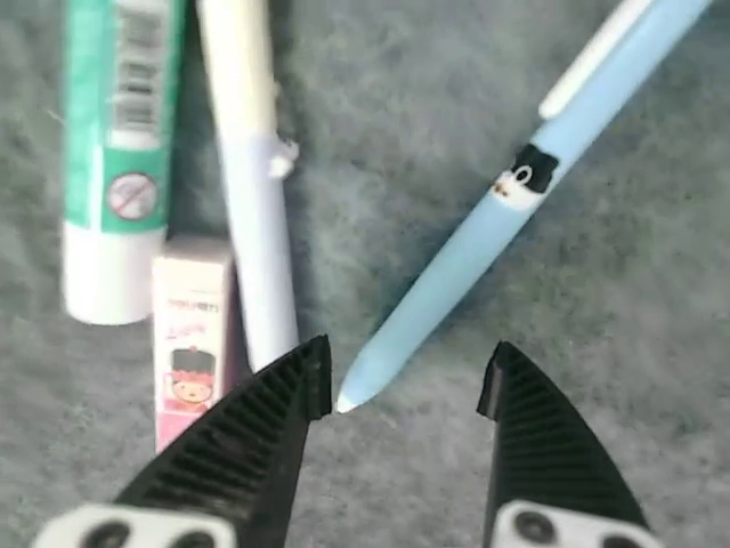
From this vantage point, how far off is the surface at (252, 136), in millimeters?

106

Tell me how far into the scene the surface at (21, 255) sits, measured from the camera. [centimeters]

12.7

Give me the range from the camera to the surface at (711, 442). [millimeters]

146

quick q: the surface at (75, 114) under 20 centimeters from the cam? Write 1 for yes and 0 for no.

1

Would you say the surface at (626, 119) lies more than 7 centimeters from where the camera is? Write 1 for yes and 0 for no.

1

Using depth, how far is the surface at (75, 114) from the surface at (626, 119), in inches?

4.5

